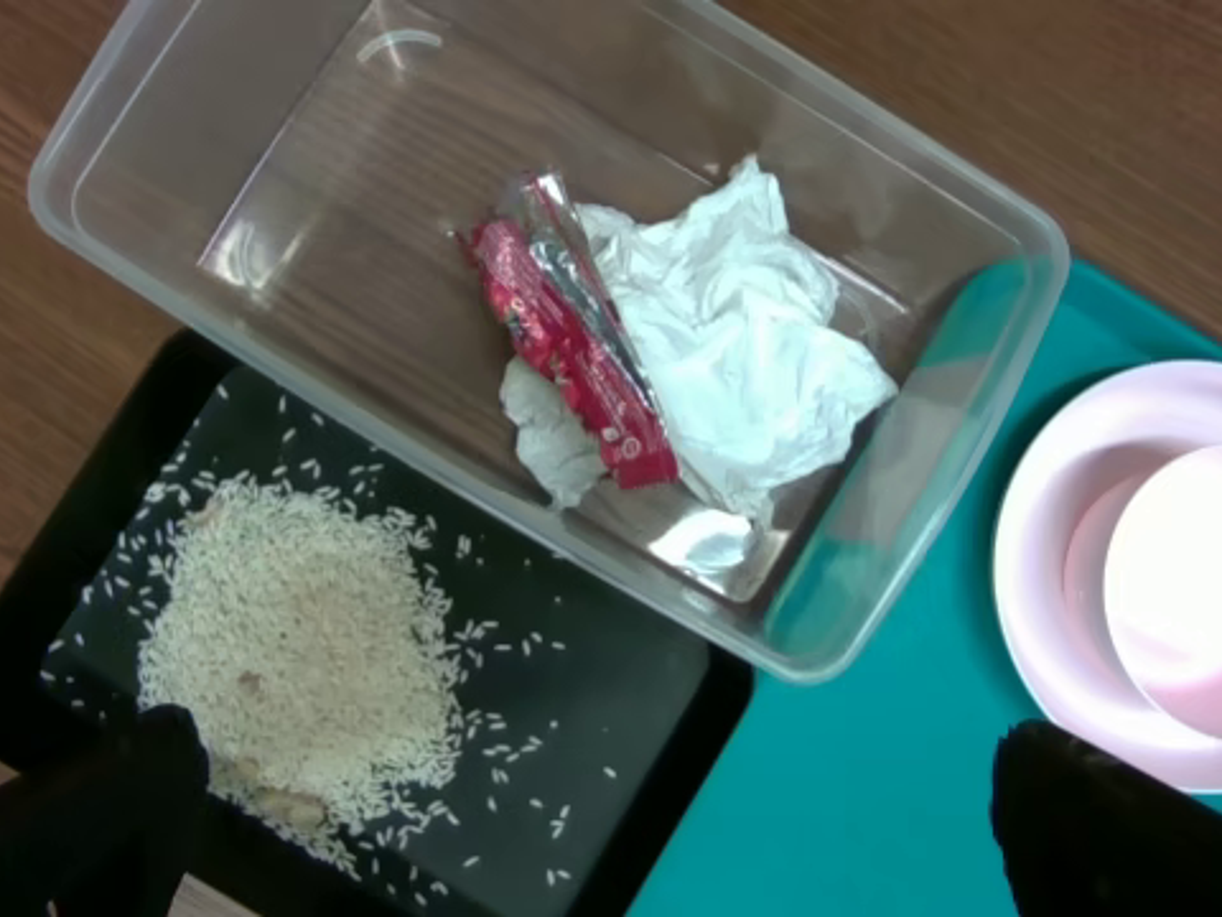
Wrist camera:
### The black tray @ x=602, y=689 doesn't move. Which direction in the frame, up or down, does the white tissue have to travel to reach it? Answer in JSON.
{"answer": "down"}

### The red wrapper narrower than 8 centimeters? Answer in JSON.
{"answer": true}

### The black tray @ x=602, y=689 is the destination. Which way should the pink plate @ x=1034, y=546 be pushed: left or right? Answer in JSON.
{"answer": "left"}

### Reply with right or left: which side of the white tissue is the pink plate @ x=1034, y=546 on in the image? Answer in JSON.
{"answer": "right"}

### On screen, relative to the pink plate @ x=1034, y=546, is the black tray @ x=602, y=689 up or down? Answer in JSON.
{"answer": "down"}

### Against the pink plate @ x=1034, y=546, is the red wrapper positioned right or left in this shot? Answer in JSON.
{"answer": "left"}

### Which direction in the image, down or up, should the pink plate @ x=1034, y=546 be moved toward the red wrapper? Answer in JSON.
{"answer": "up"}

